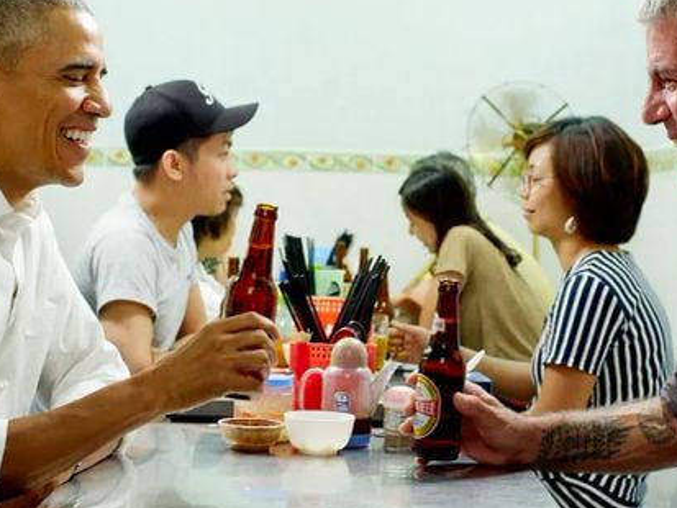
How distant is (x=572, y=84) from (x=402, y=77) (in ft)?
2.68

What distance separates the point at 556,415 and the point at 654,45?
2.15 ft

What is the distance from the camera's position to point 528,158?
295cm

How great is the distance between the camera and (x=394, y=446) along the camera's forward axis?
195cm

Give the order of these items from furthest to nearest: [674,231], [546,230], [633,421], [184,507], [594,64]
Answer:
[594,64], [674,231], [546,230], [633,421], [184,507]

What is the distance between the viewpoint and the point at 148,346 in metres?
3.09

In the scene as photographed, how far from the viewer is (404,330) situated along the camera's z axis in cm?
338

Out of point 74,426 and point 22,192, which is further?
point 22,192

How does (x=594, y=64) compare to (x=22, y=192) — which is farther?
(x=594, y=64)

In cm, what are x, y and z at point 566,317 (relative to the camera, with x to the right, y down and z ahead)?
(47, 13, 245)

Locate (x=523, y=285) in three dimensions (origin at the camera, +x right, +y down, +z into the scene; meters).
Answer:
(0.66, 0.11, 4.23)

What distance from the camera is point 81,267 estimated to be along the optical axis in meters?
3.30

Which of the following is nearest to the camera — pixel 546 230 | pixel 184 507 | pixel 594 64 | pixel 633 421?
pixel 184 507

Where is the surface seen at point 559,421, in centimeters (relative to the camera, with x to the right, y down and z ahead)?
(37, 28, 200)

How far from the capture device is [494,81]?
5731mm

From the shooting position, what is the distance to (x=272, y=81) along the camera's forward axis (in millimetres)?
5686

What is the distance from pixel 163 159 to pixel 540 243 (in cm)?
281

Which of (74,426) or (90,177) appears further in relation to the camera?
(90,177)

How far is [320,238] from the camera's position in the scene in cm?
572

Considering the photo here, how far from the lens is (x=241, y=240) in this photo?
5.70 meters

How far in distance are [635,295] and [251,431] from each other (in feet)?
3.21

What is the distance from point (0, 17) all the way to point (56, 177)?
29 cm

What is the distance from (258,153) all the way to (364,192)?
54 cm
